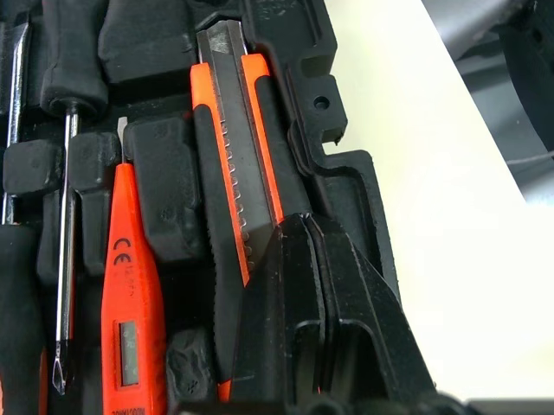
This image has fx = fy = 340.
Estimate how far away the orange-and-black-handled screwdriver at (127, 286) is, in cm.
9.3
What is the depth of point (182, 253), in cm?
10.5
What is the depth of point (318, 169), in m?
0.103
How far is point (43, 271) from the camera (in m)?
0.105
